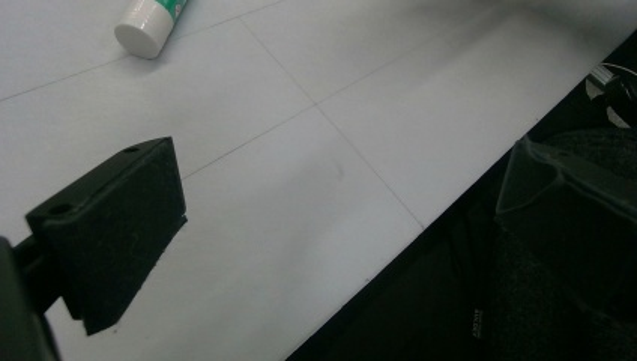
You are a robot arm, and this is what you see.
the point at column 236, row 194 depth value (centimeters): 18
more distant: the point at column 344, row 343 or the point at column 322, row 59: point at column 322, row 59
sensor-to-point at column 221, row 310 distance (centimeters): 16
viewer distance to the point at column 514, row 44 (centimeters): 30
